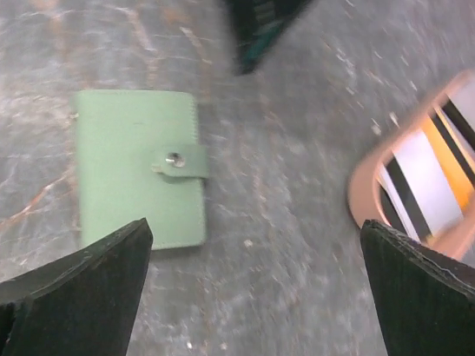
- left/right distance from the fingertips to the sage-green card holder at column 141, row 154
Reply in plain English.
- Centering the tool tip on the sage-green card holder at column 141, row 154 calls for a sideways translation of 7.3 centimeters left.
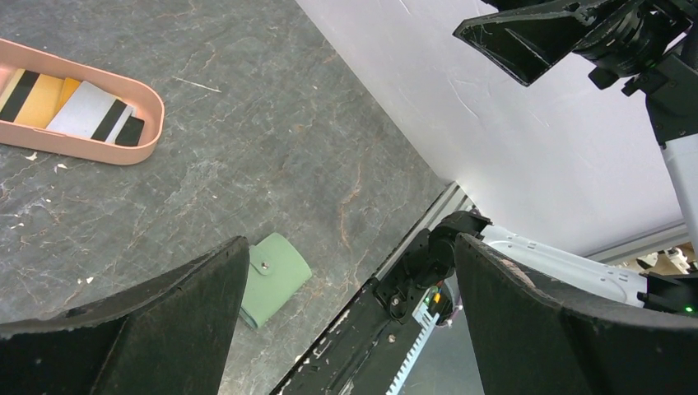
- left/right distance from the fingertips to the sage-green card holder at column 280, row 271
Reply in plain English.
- Centering the tool tip on the sage-green card holder at column 280, row 271 calls for a sideways translation of 9.0 centimeters left.
